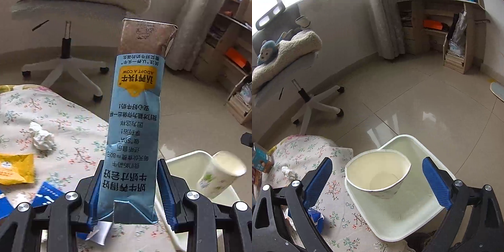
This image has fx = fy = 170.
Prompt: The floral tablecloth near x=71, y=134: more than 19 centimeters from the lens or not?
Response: Yes

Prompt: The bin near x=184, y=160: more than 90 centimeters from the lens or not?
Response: No

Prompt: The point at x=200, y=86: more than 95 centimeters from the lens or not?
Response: Yes

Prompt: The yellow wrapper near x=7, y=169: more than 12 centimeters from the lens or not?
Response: Yes

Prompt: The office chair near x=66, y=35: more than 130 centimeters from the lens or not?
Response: No

